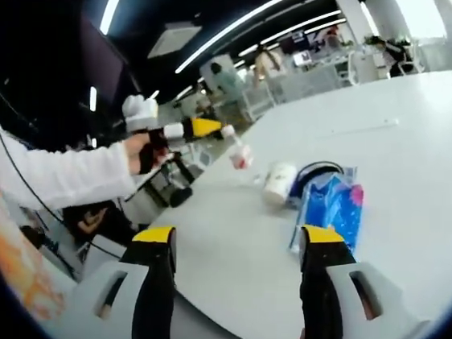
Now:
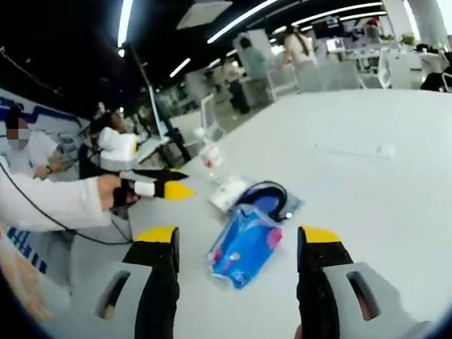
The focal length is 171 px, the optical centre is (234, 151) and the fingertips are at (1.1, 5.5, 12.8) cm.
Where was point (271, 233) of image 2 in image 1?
[353, 192]
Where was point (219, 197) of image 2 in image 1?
[277, 185]
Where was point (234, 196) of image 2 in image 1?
[290, 181]
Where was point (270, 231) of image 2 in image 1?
[351, 192]
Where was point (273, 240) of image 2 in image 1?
[358, 198]
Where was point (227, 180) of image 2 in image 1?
[279, 167]
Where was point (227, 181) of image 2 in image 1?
[279, 167]
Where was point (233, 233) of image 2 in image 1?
[317, 207]
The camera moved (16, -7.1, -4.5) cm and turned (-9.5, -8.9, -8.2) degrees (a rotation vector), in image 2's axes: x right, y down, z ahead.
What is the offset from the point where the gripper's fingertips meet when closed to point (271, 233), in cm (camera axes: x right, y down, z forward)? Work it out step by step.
Same point in image 1: (353, 192)
Lens distortion: too large to triangulate
Depth by eye ≈ 24.9 cm
Right of the camera ≈ 6.0 cm
Down from the camera ≈ 13.3 cm
From the fingertips = (right, down, depth) − fingertips = (6.0, 13.3, 24.9) − (1.1, 5.5, 12.8) = (4.9, 7.8, 12.1) cm
Would the fingertips close on that exact spot? no
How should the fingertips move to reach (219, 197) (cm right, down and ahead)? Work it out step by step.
Same point in image 1: (277, 185)
Lens distortion: small
With the camera's turn undone = (277, 185) rotated by (9.5, 8.9, 8.2) degrees = (302, 165)
Disparity in x = 302 − 219 = 83 px
Pixels from centre = 302 − 234 = 68 px
Depth = (focal length × move right − pixels from centre × move ahead) ÷ disparity = (171 × 16 − 68 × (-4.5)) ÷ 83 = (2736 − (-306)) ÷ 83 = 3042 ÷ 83 = 36.7 cm
Right of the camera ≈ -3.4 cm
Down from the camera ≈ 10.3 cm
From the fingertips = (right, down, depth) − fingertips = (-3.4, 10.3, 36.7) − (1.1, 5.5, 12.8) = (-4.5, 4.8, 23.9) cm
Would the fingertips close on that exact spot? no
